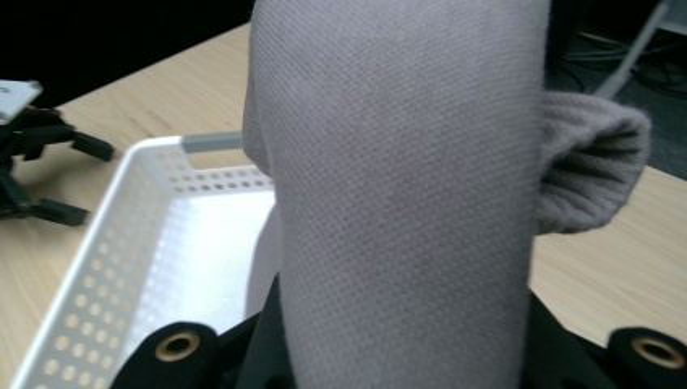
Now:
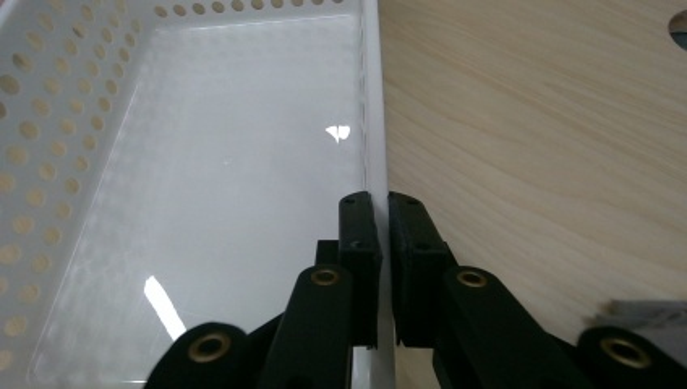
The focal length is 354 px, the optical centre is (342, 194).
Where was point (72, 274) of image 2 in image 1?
[148, 285]
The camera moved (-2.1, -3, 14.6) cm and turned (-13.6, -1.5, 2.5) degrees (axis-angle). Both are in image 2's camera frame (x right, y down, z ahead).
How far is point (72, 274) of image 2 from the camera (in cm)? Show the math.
In image 1: (148, 285)
Lens distortion: small
Without the rotation = (148, 285) rotated by (13.6, 1.5, -2.5) degrees = (168, 206)
Parallax in x = 168 − 72 = 96 px
Pixels from centre = 168 − 342 = -174 px
Depth = (focal length × move right − pixels from centre × move ahead) ÷ parallax = (354 × (-2.1) − (-174) × 14.6) ÷ 96 = (-743.4 − (-2540.4)) ÷ 96 = 1797 ÷ 96 = 18.7 cm
